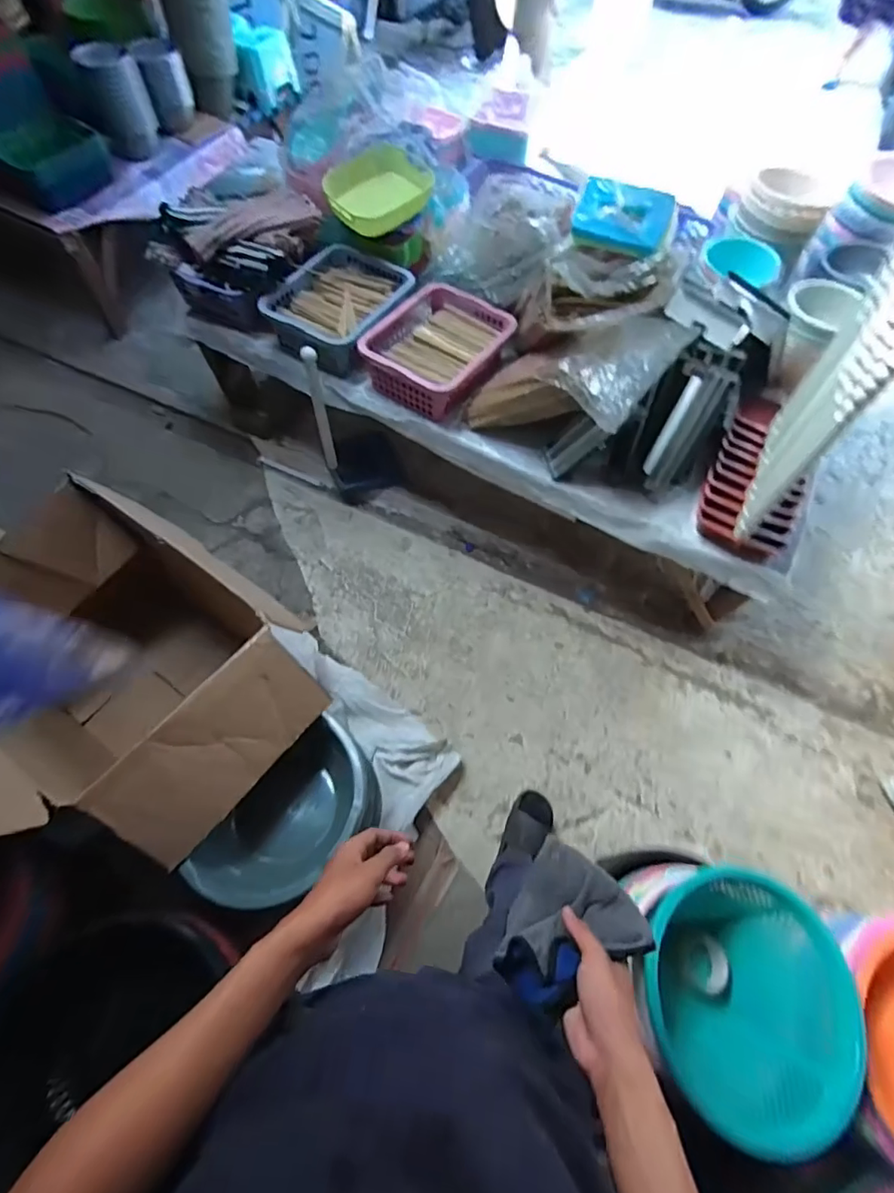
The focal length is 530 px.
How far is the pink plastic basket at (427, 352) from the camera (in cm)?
151.1
